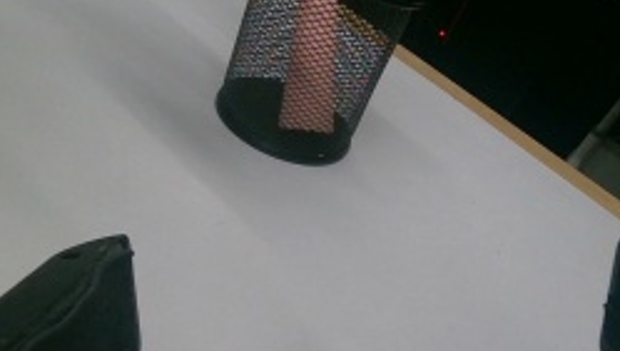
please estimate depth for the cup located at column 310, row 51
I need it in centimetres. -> 26.6 cm.
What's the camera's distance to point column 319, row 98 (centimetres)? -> 28.1 cm.
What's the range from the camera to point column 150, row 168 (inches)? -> 9.8 in.
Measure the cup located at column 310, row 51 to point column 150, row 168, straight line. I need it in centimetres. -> 9.3 cm.
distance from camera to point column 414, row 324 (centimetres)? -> 23.0 cm.
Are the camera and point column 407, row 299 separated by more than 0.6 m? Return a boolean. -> False
